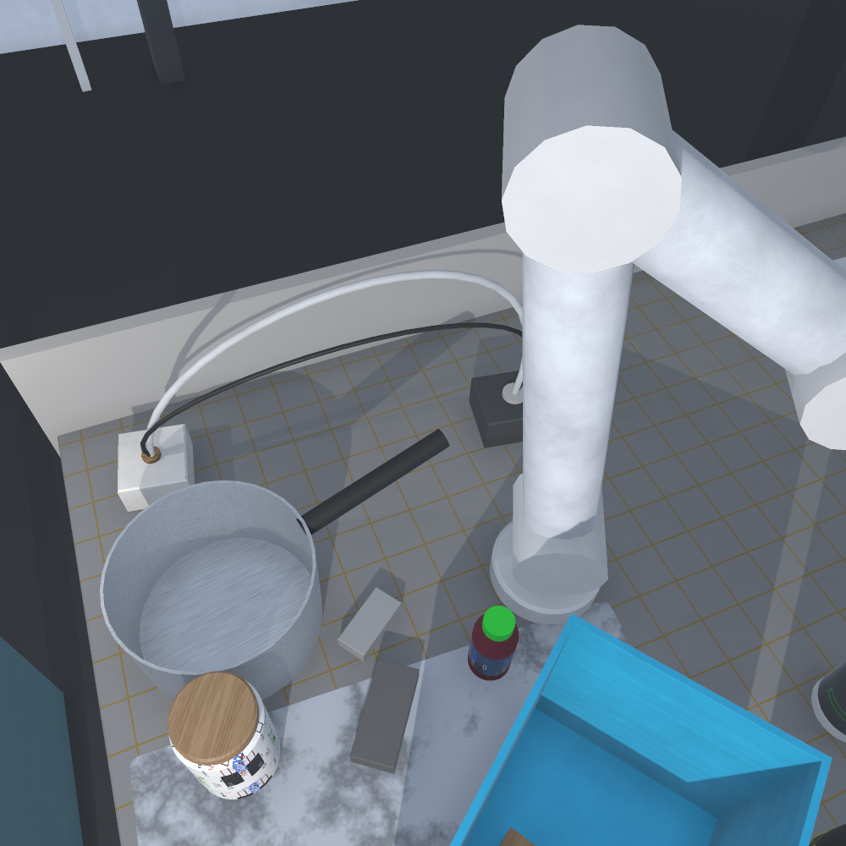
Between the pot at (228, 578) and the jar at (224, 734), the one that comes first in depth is the jar.
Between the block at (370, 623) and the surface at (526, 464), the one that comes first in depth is the surface at (526, 464).
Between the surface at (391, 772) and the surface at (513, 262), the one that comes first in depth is the surface at (391, 772).
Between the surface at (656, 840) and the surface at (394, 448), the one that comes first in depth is the surface at (656, 840).
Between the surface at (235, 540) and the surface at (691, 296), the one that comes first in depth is the surface at (691, 296).
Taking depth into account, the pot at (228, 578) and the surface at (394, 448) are 9.9 inches apart.
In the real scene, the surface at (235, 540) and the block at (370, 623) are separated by 7.4 inches, point to point.
